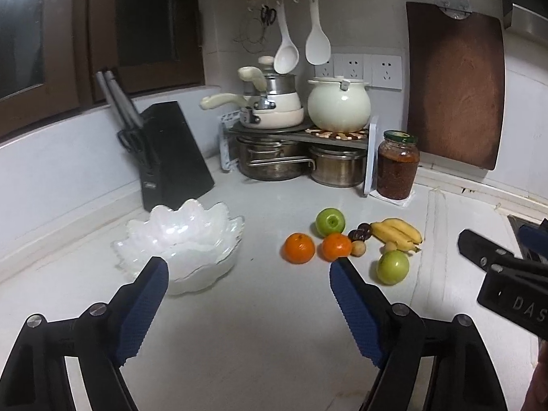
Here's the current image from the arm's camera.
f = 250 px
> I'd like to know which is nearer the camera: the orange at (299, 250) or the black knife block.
The orange.
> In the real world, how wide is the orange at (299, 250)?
~5 centimeters.
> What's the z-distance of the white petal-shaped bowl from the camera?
~40 centimeters.
